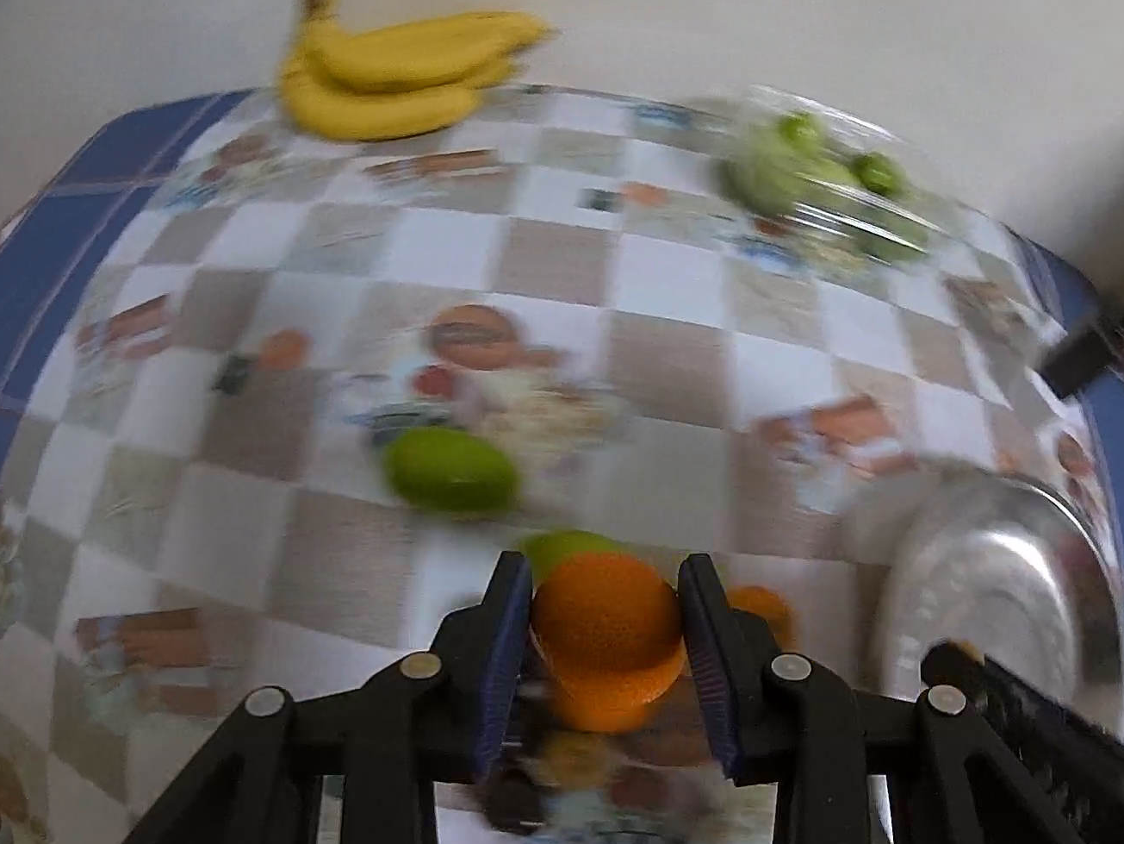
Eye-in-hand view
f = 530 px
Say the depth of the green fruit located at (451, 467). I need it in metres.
Its depth is about 0.198 m.
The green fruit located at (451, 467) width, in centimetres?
3.4 cm
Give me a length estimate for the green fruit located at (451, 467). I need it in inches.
2.2 in, roughly.
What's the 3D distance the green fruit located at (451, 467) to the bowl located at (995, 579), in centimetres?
Roughly 30.1 cm.
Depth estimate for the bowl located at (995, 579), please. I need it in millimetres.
That's 237 mm.
